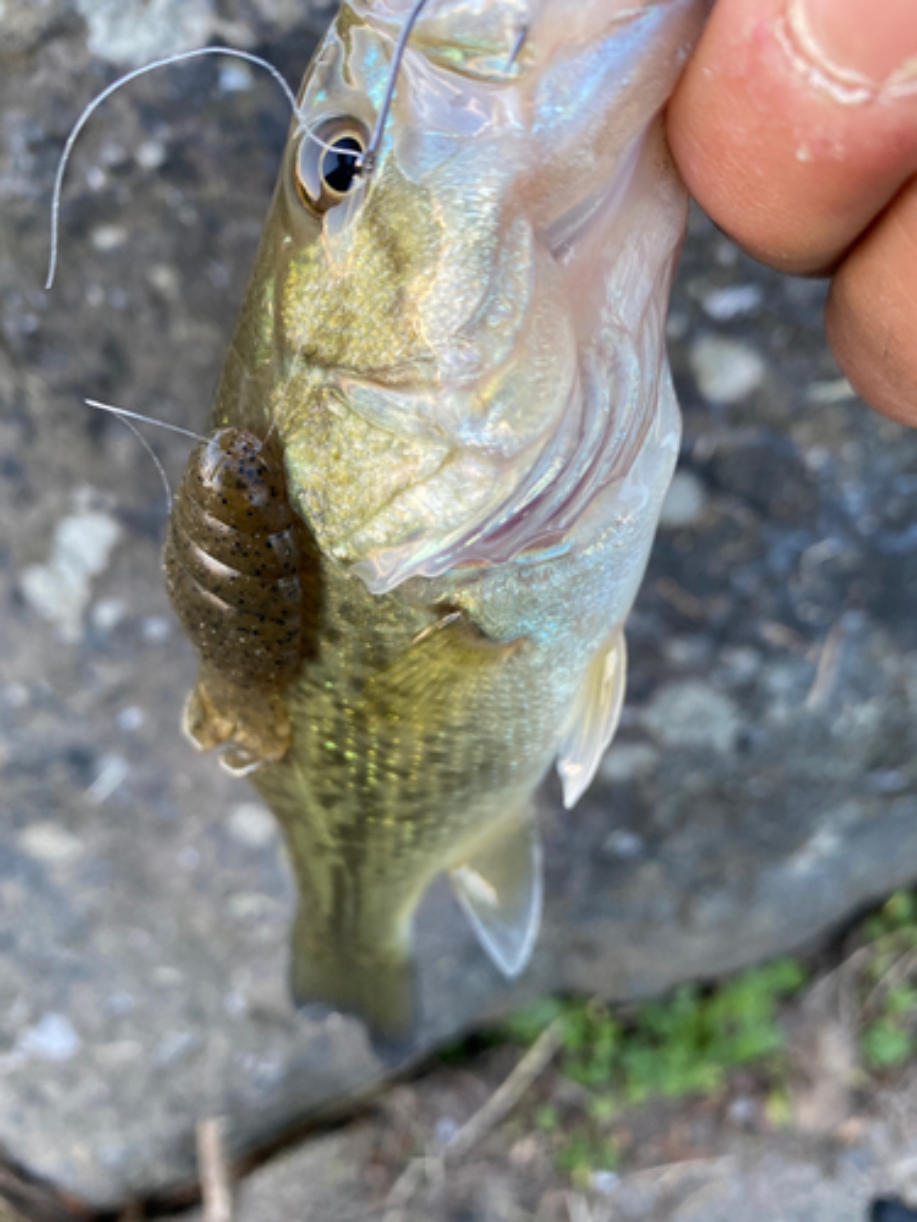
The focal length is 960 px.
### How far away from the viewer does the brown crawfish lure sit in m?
~0.098 meters

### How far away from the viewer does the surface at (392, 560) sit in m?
~0.093 meters

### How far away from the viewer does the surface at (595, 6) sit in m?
~0.077 meters

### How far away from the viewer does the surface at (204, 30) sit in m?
~0.124 meters

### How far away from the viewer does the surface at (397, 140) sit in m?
~0.084 meters

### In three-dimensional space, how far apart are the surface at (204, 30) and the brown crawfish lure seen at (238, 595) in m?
~0.079 meters

